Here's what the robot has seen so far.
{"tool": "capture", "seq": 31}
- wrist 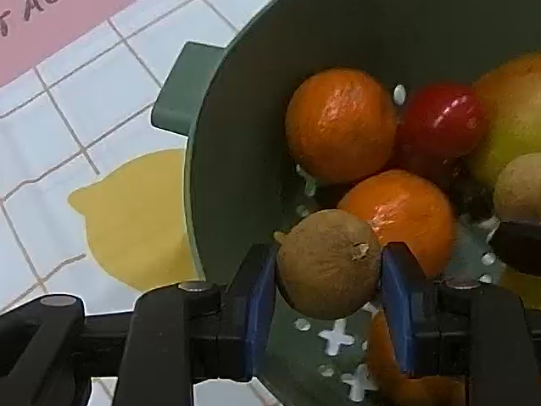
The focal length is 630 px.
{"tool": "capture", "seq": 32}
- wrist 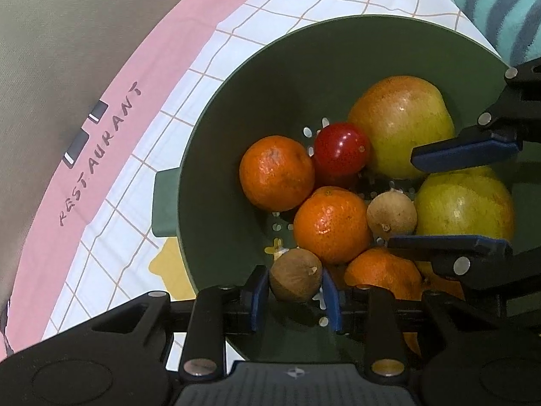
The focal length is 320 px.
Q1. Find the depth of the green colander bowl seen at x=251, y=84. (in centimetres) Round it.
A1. 16

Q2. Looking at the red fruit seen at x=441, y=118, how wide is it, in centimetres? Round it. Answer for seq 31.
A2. 3

